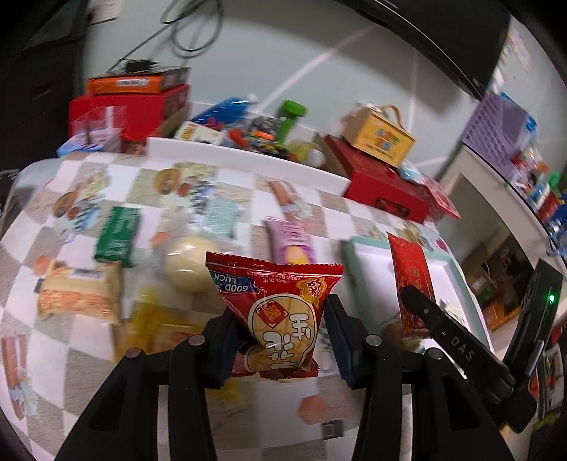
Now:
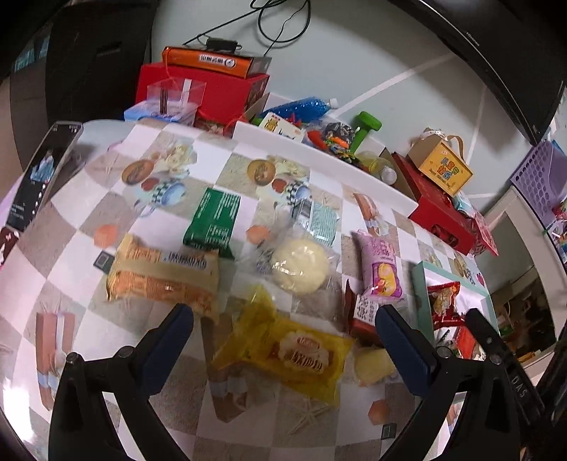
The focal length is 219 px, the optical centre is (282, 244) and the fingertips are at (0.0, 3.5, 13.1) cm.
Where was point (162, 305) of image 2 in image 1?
[81, 316]
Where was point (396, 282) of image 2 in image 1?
[310, 263]
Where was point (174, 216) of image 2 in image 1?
[90, 238]
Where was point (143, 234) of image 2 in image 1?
[66, 258]
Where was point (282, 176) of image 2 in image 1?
[187, 180]
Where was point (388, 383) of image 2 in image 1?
[321, 376]
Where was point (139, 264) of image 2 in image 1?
[54, 282]
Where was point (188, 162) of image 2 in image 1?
[104, 187]
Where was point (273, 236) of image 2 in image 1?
[170, 239]
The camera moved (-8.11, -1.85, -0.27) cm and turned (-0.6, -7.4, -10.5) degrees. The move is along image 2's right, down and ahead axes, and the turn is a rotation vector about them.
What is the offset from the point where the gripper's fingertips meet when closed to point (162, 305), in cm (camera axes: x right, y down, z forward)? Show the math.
In image 1: (81, 316)
Lens distortion: too large to triangulate
Estimated depth ≈ 16.1 cm
Right of the camera ≈ -10.3 cm
Down from the camera ≈ 5.2 cm
Offset = (right, down, depth) − fingertips = (-10.3, 5.2, 16.1) − (0.0, 3.5, 13.1) = (-10.3, 1.7, 3.0) cm
Between the fingers? no
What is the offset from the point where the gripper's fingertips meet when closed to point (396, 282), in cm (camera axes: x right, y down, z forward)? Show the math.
In image 1: (310, 263)
Lens distortion: too large to triangulate
Estimated depth ≈ 23.7 cm
Right of the camera ≈ 13.9 cm
Down from the camera ≈ 4.6 cm
Offset = (right, down, depth) − fingertips = (13.9, 4.6, 23.7) − (0.0, 3.5, 13.1) = (13.9, 1.1, 10.6) cm
Between the fingers? no
